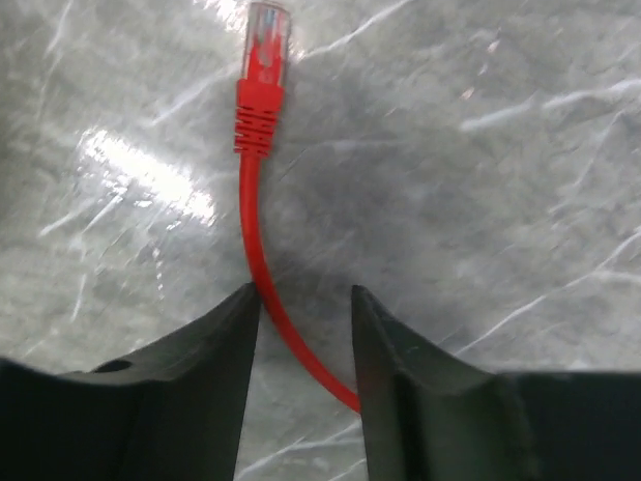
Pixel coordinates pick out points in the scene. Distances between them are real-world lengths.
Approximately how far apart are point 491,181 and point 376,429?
104 millimetres

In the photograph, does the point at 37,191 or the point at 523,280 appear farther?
the point at 523,280

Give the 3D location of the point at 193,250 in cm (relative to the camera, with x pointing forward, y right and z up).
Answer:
(14.6, -4.6, -0.4)

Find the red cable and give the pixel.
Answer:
(249, 221)

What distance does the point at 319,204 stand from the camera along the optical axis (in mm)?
143

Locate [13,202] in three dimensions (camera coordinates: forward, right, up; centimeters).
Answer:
(13.5, -10.4, 1.3)

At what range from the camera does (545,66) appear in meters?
0.133

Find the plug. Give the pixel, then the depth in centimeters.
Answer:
(266, 39), 12.3 centimeters

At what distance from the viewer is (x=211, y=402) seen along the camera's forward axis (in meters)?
0.084

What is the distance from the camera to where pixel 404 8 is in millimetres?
125

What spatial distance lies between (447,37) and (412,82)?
0.017m

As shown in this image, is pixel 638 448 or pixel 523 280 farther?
pixel 523 280

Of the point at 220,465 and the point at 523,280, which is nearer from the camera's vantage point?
the point at 220,465

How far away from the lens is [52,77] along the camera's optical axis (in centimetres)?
12.4

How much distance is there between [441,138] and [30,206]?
0.465ft

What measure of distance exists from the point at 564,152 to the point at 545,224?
27 millimetres

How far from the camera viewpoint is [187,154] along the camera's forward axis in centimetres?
13.4

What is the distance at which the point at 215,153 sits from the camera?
135 mm

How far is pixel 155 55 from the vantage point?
124mm
